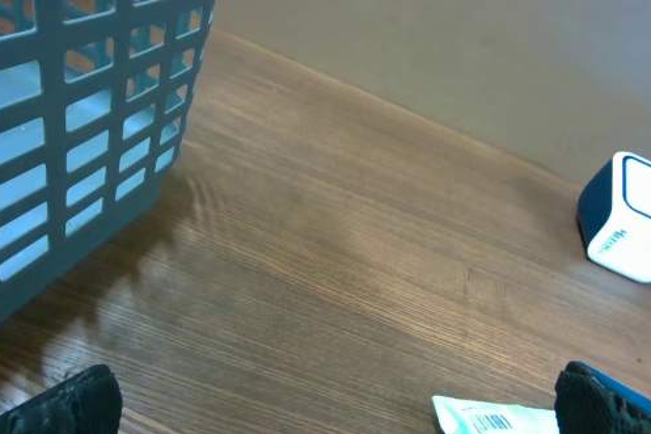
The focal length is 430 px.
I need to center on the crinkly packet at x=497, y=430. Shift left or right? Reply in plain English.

Relative to the end effector, the crinkly packet at x=497, y=430 falls on the right.

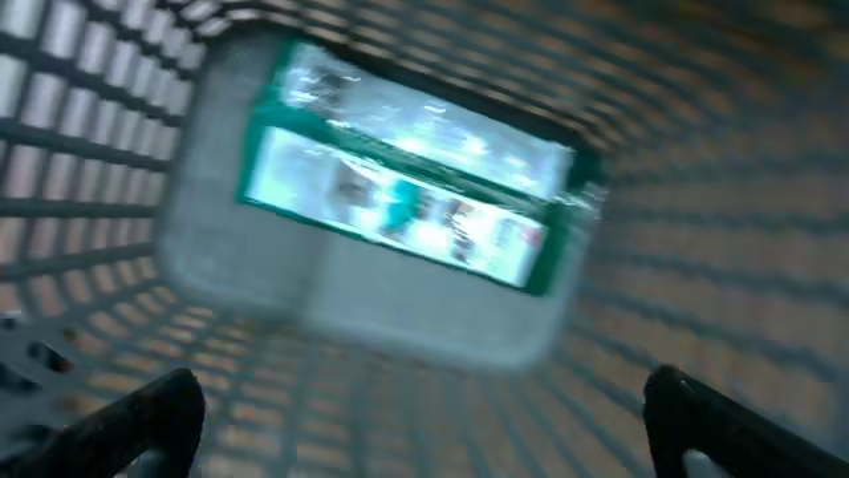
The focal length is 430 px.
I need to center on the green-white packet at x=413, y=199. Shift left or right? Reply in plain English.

Relative to the end effector, the green-white packet at x=413, y=199 falls on the left.

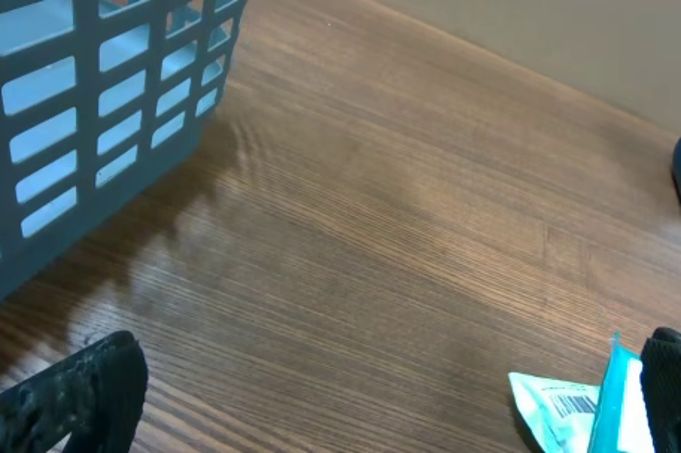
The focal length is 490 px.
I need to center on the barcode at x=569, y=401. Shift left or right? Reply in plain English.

Relative to the end effector, the barcode at x=569, y=401 falls on the right.

